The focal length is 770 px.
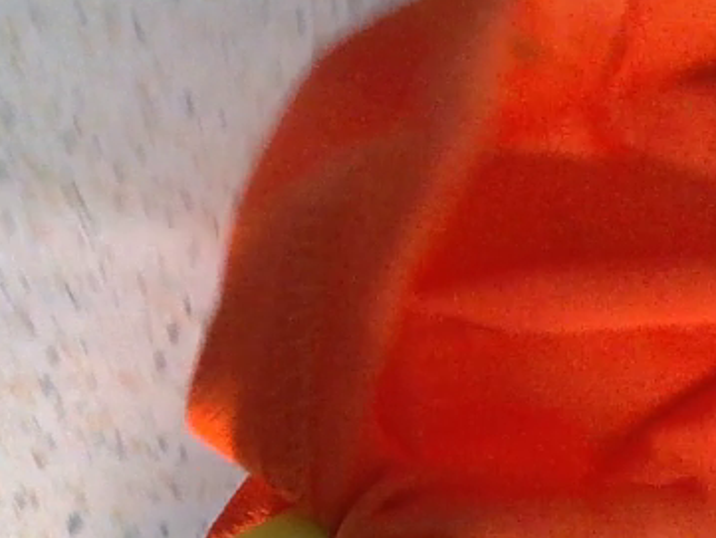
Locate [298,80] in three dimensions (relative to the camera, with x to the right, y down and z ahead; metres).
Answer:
(-0.014, -0.043, 0.177)

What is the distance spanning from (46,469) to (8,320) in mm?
35

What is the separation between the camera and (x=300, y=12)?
0.176m

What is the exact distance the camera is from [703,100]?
0.574 feet

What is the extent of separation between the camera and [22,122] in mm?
166

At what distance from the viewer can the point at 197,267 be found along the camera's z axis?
0.175 metres

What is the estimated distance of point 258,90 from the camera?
0.175 meters

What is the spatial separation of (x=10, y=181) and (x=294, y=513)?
11.4 cm

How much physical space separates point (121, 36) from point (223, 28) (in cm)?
2.2

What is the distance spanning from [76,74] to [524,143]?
10.0 centimetres

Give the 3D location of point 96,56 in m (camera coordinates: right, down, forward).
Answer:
(-0.058, -0.047, 0.168)

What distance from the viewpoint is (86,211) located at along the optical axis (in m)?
0.170

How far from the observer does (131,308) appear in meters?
0.173

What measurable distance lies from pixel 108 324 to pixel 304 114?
0.211 feet

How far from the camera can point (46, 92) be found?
16.7 centimetres

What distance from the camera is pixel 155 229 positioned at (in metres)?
0.173

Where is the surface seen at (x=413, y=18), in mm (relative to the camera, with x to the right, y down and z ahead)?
(12, -54, 168)

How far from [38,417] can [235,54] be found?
93 mm
